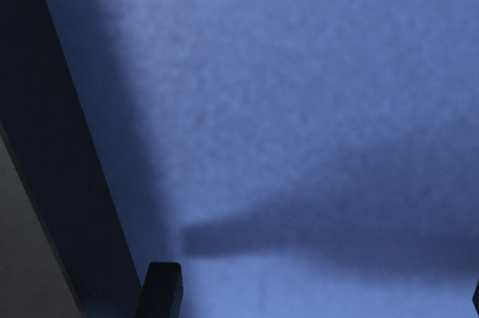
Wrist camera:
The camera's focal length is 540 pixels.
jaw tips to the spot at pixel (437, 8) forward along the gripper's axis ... 1.1 cm
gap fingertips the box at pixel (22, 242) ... 8.4 cm
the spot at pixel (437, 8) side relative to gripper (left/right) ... right
